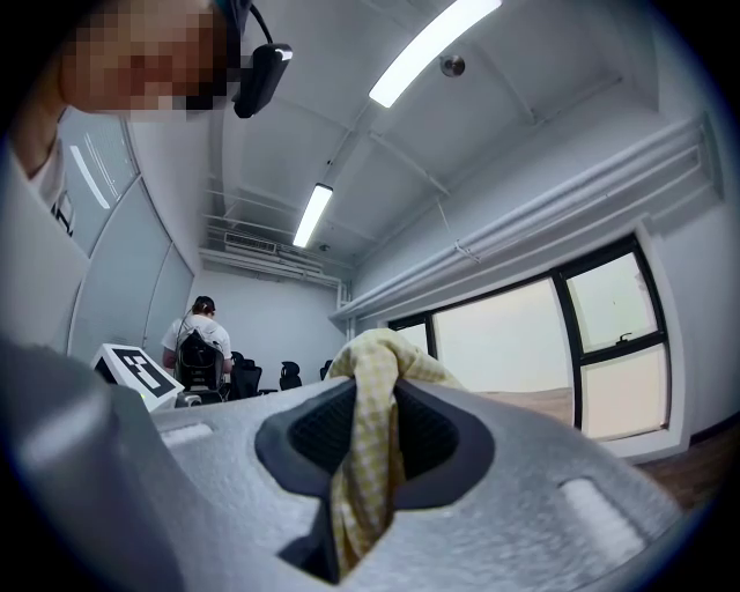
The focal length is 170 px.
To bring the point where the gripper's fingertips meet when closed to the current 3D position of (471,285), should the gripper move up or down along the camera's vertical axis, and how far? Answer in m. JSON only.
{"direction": "up", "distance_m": 0.133}

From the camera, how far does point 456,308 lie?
2.270m

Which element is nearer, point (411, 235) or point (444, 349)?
point (444, 349)

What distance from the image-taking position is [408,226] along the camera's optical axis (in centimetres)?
275.4

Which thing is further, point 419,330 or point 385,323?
point 385,323

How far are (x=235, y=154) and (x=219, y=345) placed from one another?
235.1 cm

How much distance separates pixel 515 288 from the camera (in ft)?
5.383

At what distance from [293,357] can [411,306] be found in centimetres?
251.6

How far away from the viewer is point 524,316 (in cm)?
152.5

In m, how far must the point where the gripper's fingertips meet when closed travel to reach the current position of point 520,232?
1.736

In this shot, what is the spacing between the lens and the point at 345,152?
1.796 metres

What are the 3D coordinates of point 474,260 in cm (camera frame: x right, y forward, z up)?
(99.6, 155.6, 30.5)

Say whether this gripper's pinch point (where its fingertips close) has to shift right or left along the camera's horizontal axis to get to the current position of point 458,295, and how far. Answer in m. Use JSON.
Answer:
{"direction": "right", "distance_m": 1.050}

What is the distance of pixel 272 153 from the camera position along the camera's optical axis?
5.694 ft

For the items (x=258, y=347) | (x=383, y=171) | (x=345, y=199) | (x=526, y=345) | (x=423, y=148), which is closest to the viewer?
(x=526, y=345)

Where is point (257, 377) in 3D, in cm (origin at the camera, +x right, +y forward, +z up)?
(-188.3, 240.3, -140.2)

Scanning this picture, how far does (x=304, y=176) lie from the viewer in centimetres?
213.8

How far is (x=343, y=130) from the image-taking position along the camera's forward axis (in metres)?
1.587

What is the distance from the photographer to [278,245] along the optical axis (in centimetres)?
307.3

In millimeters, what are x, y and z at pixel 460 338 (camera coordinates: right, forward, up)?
(1175, 2148, -616)

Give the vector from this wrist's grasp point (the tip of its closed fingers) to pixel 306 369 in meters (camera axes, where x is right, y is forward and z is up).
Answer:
(-1.329, 3.185, -1.533)

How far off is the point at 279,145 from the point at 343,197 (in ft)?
3.853

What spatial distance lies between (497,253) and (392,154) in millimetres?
1736

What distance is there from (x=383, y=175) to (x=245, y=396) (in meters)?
3.274

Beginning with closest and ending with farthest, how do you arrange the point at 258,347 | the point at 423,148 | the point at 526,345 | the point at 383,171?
the point at 526,345 < the point at 423,148 < the point at 383,171 < the point at 258,347

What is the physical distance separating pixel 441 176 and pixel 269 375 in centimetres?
441.9

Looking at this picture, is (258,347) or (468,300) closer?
(468,300)
